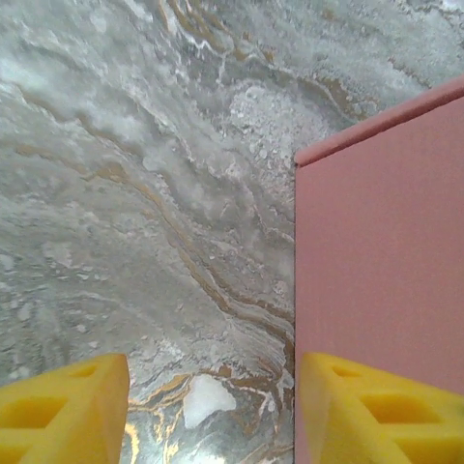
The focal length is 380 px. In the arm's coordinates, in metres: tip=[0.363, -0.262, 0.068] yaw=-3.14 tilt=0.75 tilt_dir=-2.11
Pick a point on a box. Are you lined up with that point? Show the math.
Box: pixel (406, 243)
Going straight down, the gripper lands at: (155, 351)
Gap right in the picture ≈ 0.058 m
Gap up in the picture ≈ 0.035 m
Picture right, in the arm's axes = (cos(yaw), sin(yaw)) = (cos(-3.14), sin(-3.14)) = (-1.000, -0.002)
Picture up, in the arm's axes = (-sin(yaw), cos(yaw)) = (0.002, -1.000)
Move = gap right × picture right + gap up × picture up = 0.058 × (-1.000, -0.002) + 0.035 × (0.002, -1.000) = (-0.058, -0.035) m
Target = tip + move = (0.363, -0.262) + (-0.058, -0.035) = (0.305, -0.297) m
Distance to move = √((-0.058)² + (-0.035)²) = 0.068 m
Lined up (within 0.02 m)? 0.068 ≥ 0.02, so no
